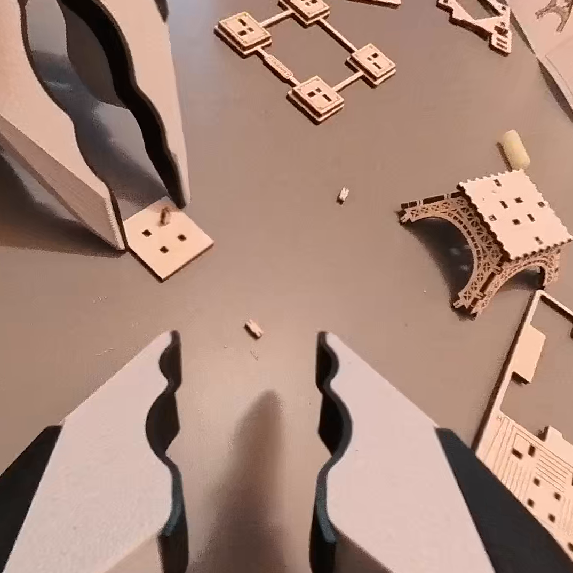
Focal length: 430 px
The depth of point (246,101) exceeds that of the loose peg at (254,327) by 8 cm.
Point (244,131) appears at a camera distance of 25 cm.
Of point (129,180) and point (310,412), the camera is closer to point (310,412).
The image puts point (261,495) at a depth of 15 cm.
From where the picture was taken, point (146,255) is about 19 cm away.
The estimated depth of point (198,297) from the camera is 19 cm.
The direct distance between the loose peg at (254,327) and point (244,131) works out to 12 cm.
